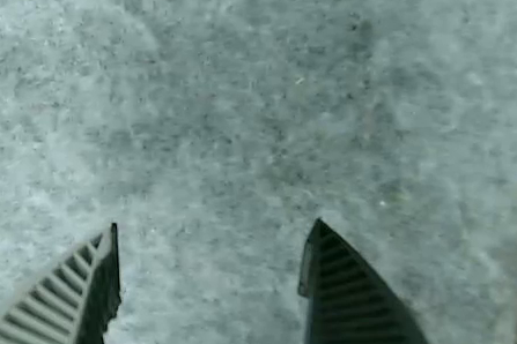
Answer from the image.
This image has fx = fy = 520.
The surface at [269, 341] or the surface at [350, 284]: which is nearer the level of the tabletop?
The surface at [269, 341].

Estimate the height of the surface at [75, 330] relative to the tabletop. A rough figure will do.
64 mm.

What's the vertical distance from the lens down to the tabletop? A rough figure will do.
149 mm.

